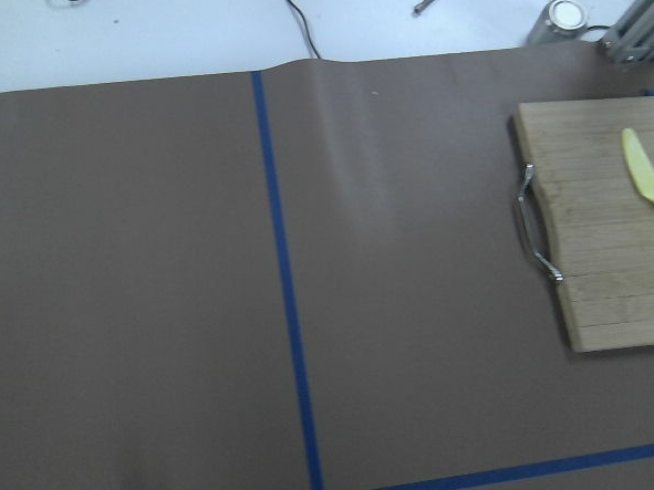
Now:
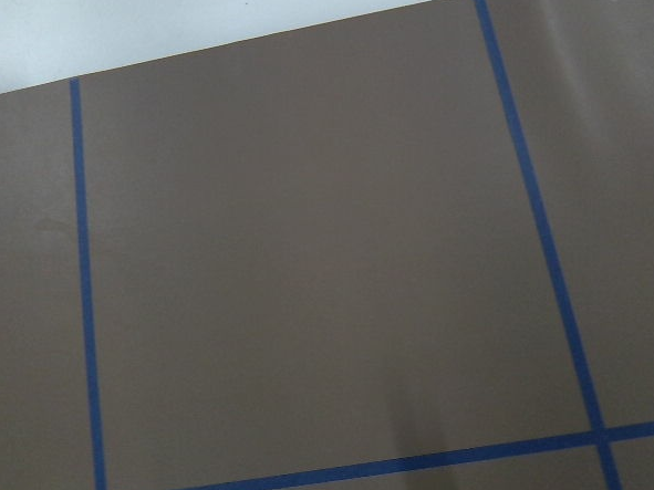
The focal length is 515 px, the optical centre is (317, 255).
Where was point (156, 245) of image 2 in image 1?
out of view
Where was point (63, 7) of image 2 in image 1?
out of view
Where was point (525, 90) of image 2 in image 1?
[289, 168]
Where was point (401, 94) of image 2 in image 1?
[174, 161]
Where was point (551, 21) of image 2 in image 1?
[320, 107]
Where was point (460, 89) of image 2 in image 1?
[231, 161]
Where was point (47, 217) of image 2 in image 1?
out of view
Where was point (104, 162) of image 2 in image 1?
out of view
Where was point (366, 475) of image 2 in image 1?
out of view
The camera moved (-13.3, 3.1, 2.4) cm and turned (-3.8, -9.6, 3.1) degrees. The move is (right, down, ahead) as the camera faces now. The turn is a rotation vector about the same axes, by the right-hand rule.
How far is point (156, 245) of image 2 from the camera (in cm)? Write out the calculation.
Same point in image 1: out of view, so can't triangulate
Depth ≈ 46.6 cm
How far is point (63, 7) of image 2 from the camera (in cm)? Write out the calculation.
Same point in image 1: out of view, so can't triangulate
Depth ≈ 64.9 cm
